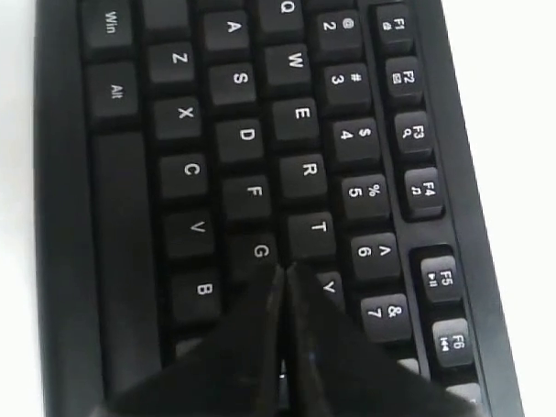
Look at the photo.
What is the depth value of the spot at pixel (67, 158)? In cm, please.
~14.4 centimeters
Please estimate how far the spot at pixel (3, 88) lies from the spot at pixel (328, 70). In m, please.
~0.114 meters
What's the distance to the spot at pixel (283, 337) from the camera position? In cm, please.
~10.3 centimeters
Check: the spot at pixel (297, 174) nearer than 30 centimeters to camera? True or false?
True
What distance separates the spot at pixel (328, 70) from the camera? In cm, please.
~14.6 centimeters
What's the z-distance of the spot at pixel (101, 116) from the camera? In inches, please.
~5.6 inches
